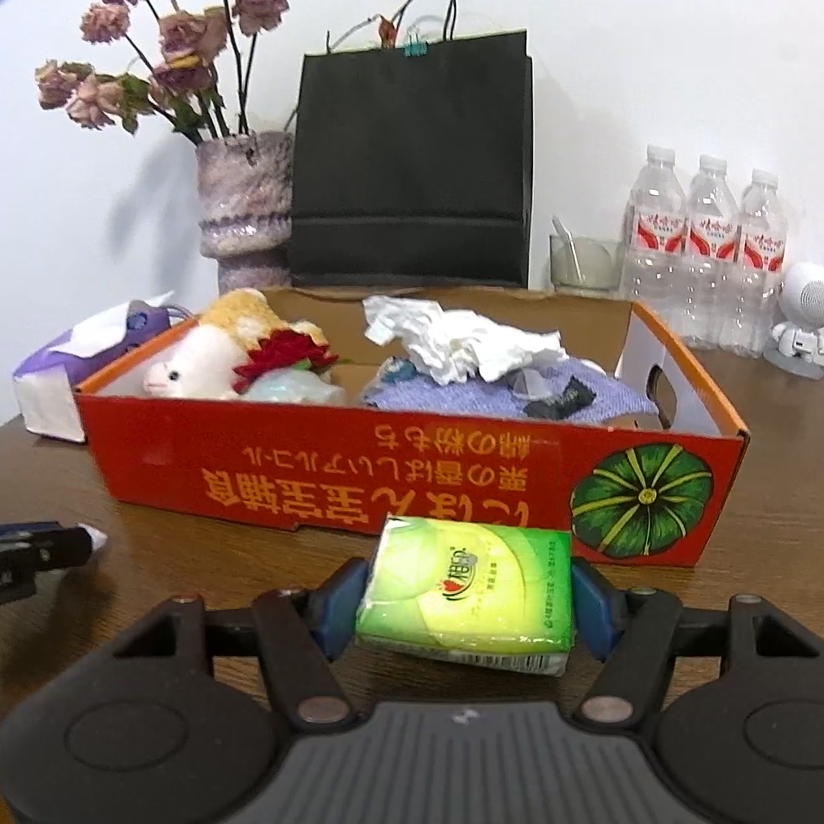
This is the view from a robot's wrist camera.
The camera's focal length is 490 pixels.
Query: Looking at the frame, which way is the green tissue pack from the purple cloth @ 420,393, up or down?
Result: Down
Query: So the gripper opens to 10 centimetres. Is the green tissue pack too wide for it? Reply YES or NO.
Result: NO
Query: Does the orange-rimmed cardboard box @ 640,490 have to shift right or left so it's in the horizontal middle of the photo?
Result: Left
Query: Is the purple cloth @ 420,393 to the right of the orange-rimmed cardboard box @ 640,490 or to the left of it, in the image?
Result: Left
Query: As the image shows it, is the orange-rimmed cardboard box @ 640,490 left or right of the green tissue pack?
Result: Right
